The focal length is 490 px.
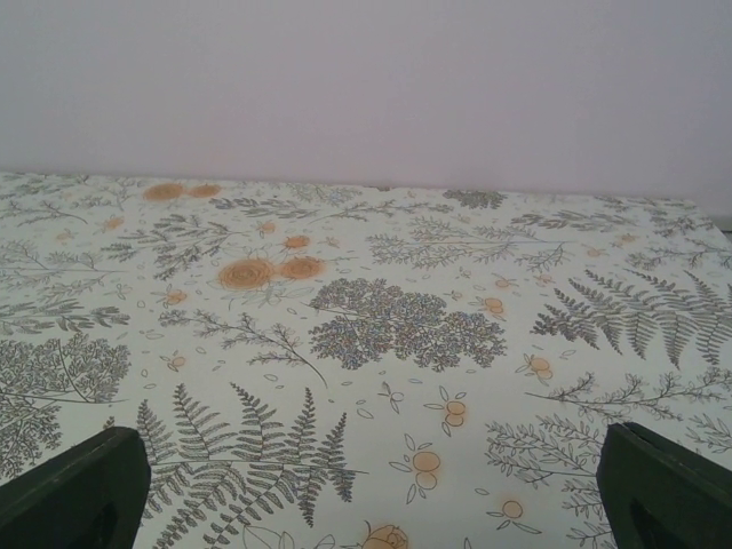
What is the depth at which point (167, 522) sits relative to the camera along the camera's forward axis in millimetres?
209

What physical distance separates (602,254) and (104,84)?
465 millimetres

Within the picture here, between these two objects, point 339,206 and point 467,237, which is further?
point 339,206

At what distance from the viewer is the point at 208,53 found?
1.415 feet

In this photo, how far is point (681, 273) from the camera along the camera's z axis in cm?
35.3

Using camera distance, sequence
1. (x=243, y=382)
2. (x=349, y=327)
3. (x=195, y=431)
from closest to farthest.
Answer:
1. (x=195, y=431)
2. (x=243, y=382)
3. (x=349, y=327)

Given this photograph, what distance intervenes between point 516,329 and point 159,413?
8.36 inches

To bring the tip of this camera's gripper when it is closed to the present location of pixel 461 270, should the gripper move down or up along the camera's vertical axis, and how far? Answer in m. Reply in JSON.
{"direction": "up", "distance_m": 0.038}

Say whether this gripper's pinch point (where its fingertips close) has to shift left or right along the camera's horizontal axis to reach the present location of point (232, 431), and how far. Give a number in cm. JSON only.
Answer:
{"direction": "left", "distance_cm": 6.9}

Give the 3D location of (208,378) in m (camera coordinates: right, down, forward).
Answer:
(-0.089, 0.059, 0.278)

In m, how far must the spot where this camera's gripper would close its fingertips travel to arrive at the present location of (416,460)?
0.149

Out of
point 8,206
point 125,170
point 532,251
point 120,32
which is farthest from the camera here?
point 125,170

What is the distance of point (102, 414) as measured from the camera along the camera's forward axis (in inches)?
10.14

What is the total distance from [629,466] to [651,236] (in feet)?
1.210

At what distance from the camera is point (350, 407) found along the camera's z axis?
0.848 ft

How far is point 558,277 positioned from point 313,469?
22.3cm

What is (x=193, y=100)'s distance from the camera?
1.505ft

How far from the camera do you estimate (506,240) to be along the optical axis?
15.56 inches

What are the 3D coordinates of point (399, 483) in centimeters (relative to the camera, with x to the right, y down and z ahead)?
(1.5, 9.5, 22.2)

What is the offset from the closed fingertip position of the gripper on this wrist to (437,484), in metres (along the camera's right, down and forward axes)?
(0.030, 0.061, 0.126)

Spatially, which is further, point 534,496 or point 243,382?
point 243,382

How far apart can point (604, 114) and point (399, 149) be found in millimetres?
179

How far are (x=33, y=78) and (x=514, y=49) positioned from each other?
443mm

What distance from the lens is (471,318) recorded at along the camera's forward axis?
0.317 m

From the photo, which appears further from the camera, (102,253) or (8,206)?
(8,206)

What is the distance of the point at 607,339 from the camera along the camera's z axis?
29.9 cm

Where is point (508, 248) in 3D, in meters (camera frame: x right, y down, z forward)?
(0.112, -0.020, 0.387)
